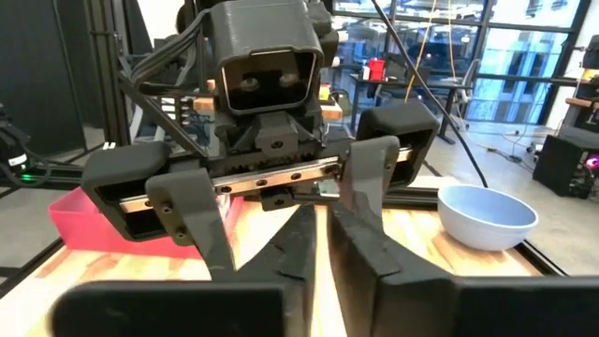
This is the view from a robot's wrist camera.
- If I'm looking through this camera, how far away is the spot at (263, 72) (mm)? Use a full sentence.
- The camera sees the spot at (263, 72) at a depth of 141 mm.
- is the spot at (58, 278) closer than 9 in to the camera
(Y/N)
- N
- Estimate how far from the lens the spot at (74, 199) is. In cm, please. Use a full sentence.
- Seen from the camera, the spot at (74, 199) lies at a depth of 45.8 cm.
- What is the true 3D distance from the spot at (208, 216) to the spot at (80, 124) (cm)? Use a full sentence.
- The spot at (80, 124) lies at a distance from the spot at (208, 216) of about 386.4 cm.
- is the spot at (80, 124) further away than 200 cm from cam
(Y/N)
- Y
